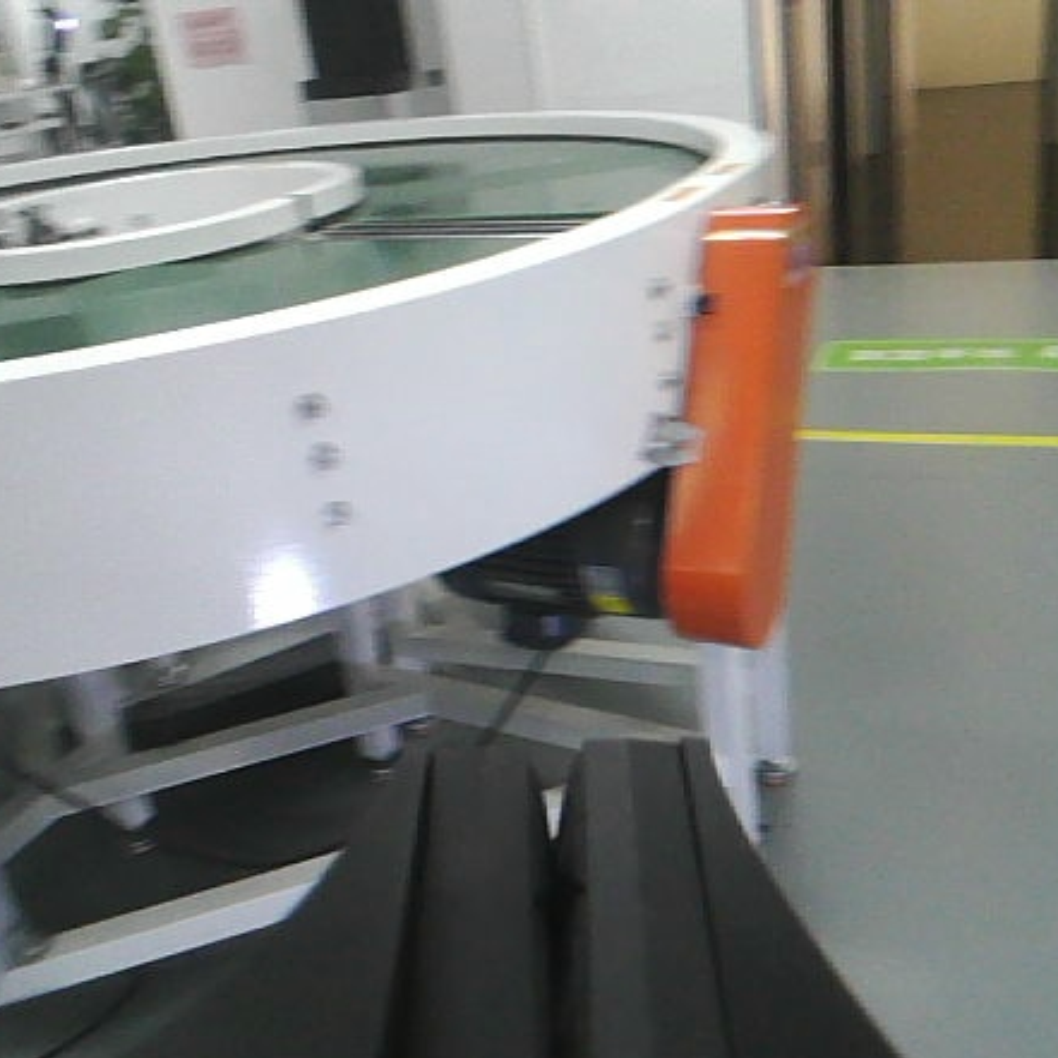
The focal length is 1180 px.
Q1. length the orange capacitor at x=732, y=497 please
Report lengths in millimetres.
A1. Probably 420 mm.

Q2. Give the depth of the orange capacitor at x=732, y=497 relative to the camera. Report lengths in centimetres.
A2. 110.1 cm from the camera.

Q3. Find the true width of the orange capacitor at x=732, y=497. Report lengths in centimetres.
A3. About 10.9 cm.

